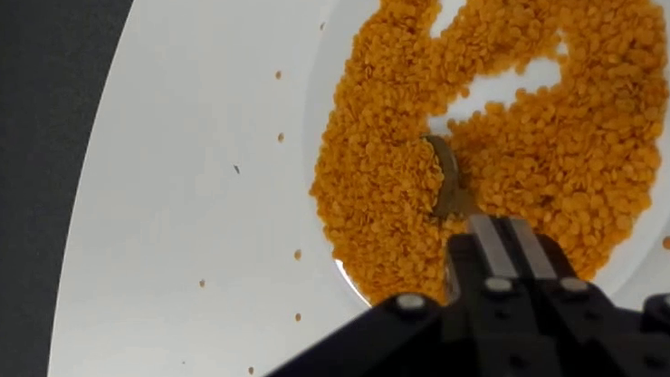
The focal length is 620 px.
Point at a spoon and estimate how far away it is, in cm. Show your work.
Location: (453, 202)
Edges: (447, 144), (456, 214)
Apparent size = √((456 - 447)² + (214 - 144)²) = 71 px
Actual size ≈ 3.0 cm
Depth = focal length × actual size / apparent size = 620 × 3.0 / 71 = 26.2 cm
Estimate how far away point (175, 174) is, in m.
0.44
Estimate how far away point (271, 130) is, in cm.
36.4
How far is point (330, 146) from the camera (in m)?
0.31
